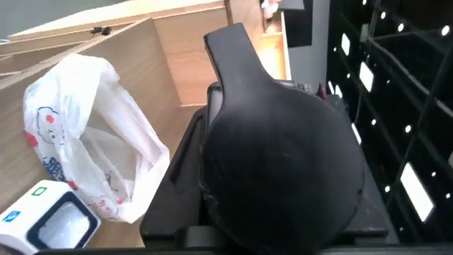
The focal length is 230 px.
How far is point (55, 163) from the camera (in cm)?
38.3
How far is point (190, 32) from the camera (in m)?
0.743
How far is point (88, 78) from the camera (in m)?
0.363
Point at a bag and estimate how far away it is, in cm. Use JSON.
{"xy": [100, 134], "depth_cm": 49.6}
